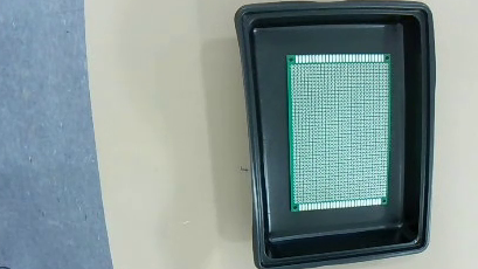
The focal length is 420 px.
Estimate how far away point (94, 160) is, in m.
1.204
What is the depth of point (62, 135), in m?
1.176
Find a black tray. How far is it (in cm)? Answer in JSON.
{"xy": [289, 239], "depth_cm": 33.3}
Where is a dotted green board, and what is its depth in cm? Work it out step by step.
Location: (339, 92)
Edges: (338, 54), (343, 207)
Apparent size = sqrt((343 - 338)**2 + (207 - 54)**2) = 153 px
Actual size ~ 11.9 cm
Depth = focal length * actual size / apparent size = 420 * 11.9 / 153 = 32.7 cm
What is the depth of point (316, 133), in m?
0.311
